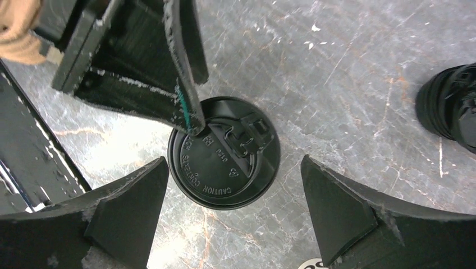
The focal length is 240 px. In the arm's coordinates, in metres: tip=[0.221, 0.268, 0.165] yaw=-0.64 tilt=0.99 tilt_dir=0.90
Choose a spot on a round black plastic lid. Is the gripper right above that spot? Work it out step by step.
Round black plastic lid: pixel (223, 161)
Where the gripper would land: (232, 162)
Error right in the image ≈ -0.007 m
Error up in the image ≈ 0.001 m
Image right, in the arm's axes = (cos(yaw), sin(yaw)) = (cos(-0.64), sin(-0.64)) = (0.802, -0.597)
Image up, in the arm's axes = (-sin(yaw), cos(yaw)) = (0.597, 0.802)
Move = error right × image right + error up × image up = -0.007 × (0.802, -0.597) + 0.001 × (0.597, 0.802) = (-0.005, 0.005) m
Target = tip + move = (0.221, 0.268) + (-0.005, 0.005) = (0.216, 0.273) m
Length of the move = √((-0.005)² + 0.005²) = 0.007 m
Lined up (within 0.02 m)? 0.007 < 0.02, so yes
